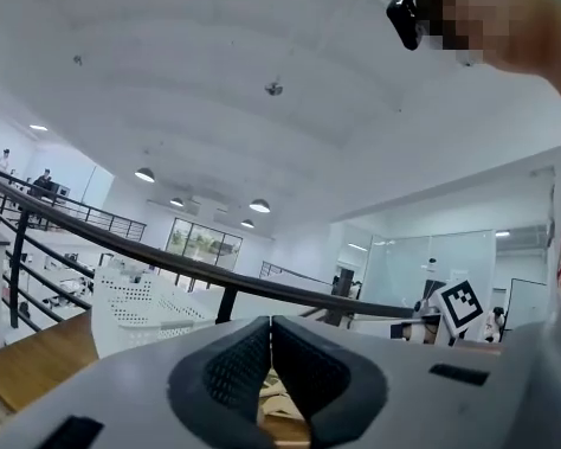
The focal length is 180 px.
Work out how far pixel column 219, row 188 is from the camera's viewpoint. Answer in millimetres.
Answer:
Roughly 6196 millimetres
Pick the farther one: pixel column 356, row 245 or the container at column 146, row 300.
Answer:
Pixel column 356, row 245
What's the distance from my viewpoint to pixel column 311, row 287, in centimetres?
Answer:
Roughly 252.3 centimetres
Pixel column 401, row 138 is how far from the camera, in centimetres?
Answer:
Roughly 203.6 centimetres
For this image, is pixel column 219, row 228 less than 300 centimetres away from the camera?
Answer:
No
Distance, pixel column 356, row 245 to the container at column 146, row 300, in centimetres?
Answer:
Roughly 451.0 centimetres
